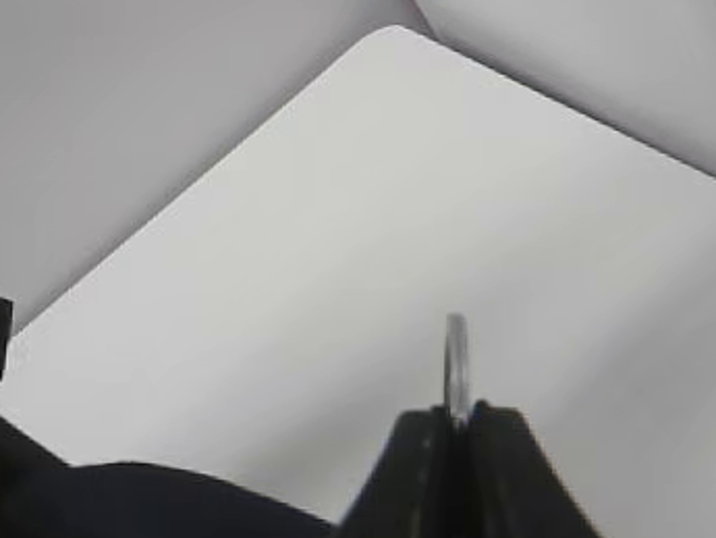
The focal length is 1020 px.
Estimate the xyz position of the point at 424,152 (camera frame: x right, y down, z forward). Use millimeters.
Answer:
(38, -67, 582)

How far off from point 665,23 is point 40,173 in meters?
0.46

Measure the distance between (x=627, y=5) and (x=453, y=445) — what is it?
0.34 m

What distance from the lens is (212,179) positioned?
28.81 inches

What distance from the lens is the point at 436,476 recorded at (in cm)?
9.8

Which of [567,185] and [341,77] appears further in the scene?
[341,77]

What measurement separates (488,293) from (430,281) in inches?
1.61

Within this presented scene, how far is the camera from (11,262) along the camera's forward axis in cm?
71.8

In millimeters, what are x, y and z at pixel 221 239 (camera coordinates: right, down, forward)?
(-86, -18, 660)

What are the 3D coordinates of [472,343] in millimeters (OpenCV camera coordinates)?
(50, 33, 448)

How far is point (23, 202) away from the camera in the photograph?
70.6 centimetres

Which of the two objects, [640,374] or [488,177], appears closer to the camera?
[640,374]

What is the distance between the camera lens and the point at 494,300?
0.46 m

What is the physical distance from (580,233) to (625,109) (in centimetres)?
8.0

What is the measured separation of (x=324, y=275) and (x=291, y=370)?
0.212ft

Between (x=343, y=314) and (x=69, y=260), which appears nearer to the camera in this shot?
(x=343, y=314)

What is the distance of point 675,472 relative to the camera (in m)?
0.34

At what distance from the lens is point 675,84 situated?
416mm

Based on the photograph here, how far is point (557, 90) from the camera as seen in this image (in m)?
0.57

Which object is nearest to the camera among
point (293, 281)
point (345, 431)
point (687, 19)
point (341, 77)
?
point (687, 19)

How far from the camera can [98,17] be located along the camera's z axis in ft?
2.22

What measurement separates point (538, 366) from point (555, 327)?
20 millimetres

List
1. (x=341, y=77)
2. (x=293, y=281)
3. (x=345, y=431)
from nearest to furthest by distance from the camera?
(x=345, y=431) < (x=293, y=281) < (x=341, y=77)
